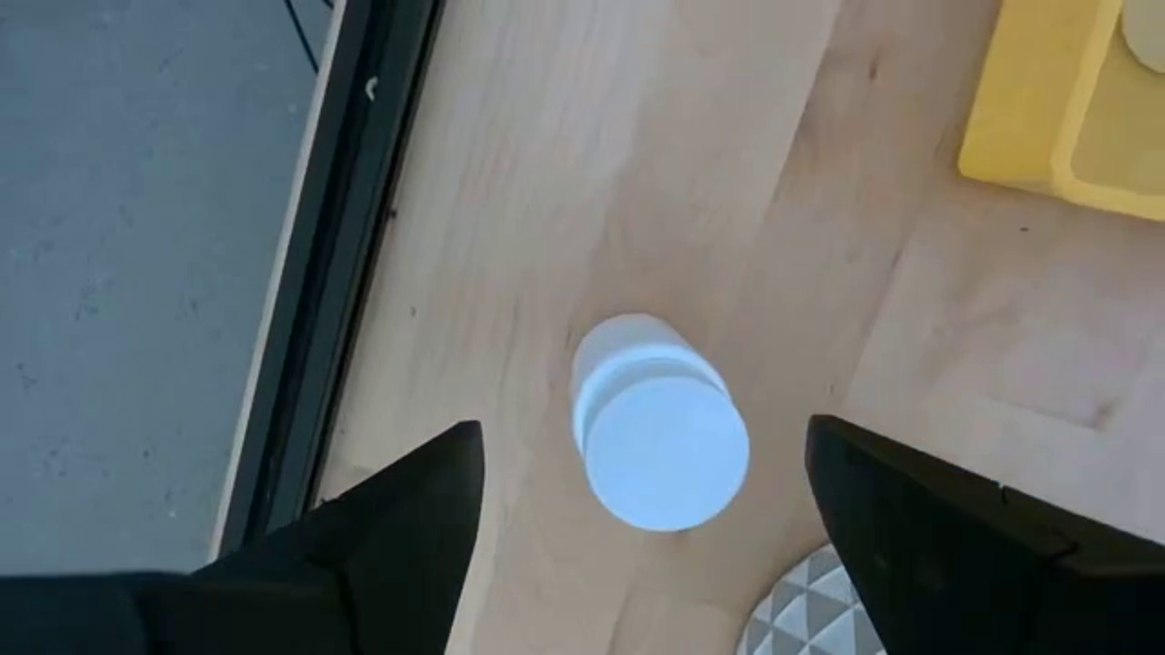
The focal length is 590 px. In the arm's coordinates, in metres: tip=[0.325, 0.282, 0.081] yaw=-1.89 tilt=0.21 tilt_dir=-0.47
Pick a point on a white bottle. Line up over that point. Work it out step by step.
White bottle: pixel (661, 433)
Where the gripper would land: (635, 418)
Offset right in the image ≈ 0.005 m
Offset up in the image ≈ -0.003 m
Image right, in the arm's axes = (cos(yaw), sin(yaw)) = (cos(-1.89), sin(-1.89)) = (-0.314, -0.949)
Image up, in the arm's axes = (-sin(yaw), cos(yaw)) = (0.949, -0.314)
Move = offset right × image right + offset up × image up = 0.005 × (-0.314, -0.949) + (-0.003) × (0.949, -0.314) = (-0.004, -0.004) m
Goal = tip + move = (0.325, 0.282) + (-0.004, -0.004) = (0.321, 0.278) m
Length of the move = √((-0.004)² + (-0.004)²) = 0.006 m
Lined up already (within 0.02 m)? 0.006 < 0.02, so yes
